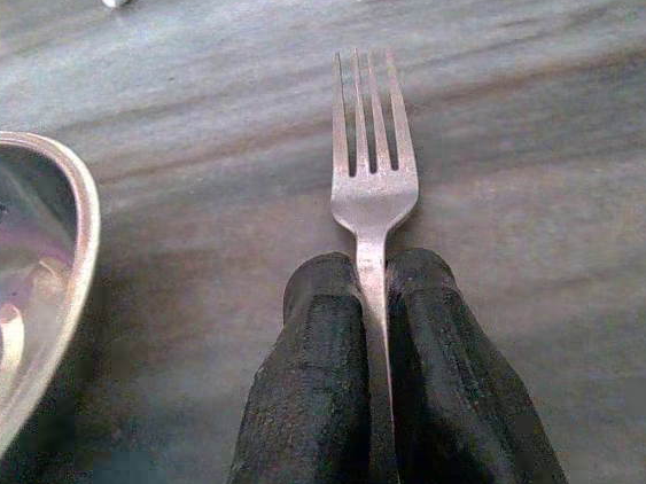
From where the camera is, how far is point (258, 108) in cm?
16.0

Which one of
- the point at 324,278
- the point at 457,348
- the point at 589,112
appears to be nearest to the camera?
the point at 457,348

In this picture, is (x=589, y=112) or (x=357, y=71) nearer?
(x=589, y=112)

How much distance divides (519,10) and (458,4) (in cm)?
2.3

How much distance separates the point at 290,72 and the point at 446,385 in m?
0.137

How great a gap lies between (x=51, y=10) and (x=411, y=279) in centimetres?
30.2

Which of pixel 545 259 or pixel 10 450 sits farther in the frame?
pixel 545 259

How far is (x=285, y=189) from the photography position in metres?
0.130

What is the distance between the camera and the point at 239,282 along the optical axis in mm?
114

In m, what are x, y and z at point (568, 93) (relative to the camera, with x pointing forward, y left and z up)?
(0.126, -0.067, 0.041)

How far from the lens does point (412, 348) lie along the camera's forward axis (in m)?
0.072

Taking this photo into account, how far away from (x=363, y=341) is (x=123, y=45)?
21.3cm

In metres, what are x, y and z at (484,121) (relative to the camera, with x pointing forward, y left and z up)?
(0.127, -0.045, 0.033)

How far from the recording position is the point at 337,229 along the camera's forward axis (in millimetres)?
118

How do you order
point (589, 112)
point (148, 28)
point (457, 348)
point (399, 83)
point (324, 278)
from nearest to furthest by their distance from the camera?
point (457, 348) → point (324, 278) → point (589, 112) → point (399, 83) → point (148, 28)

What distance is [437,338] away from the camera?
7.0 cm

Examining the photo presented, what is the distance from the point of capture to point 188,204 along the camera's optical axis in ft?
0.452

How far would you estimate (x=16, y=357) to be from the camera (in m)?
0.117

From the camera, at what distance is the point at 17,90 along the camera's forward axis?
22.4cm

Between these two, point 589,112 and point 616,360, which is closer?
point 616,360

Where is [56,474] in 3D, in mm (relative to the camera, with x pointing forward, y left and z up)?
(96, 55, -48)

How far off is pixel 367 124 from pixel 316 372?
0.312ft

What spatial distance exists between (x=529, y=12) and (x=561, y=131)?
61mm
